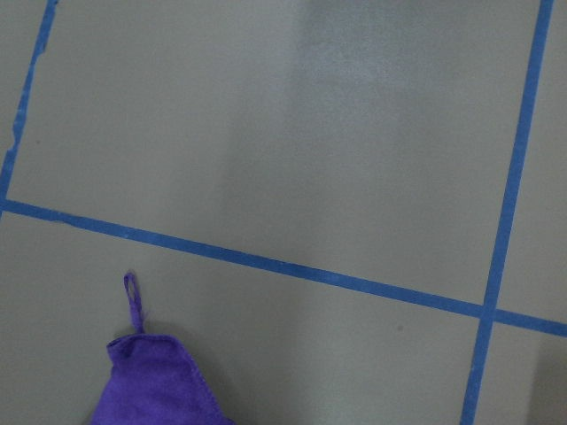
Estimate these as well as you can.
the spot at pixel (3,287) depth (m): 0.336
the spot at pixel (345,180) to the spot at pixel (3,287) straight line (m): 0.294
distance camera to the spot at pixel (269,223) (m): 0.327
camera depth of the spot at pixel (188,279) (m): 0.328
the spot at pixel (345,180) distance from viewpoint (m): 0.325
